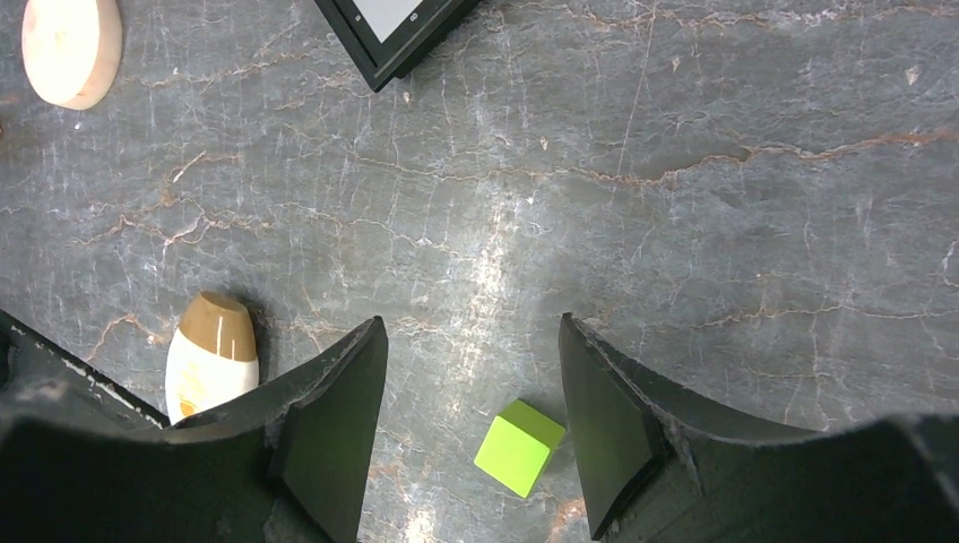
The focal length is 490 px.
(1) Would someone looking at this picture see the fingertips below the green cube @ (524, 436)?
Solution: no
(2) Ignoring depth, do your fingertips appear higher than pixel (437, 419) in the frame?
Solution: yes
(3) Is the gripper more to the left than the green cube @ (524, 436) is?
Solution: yes
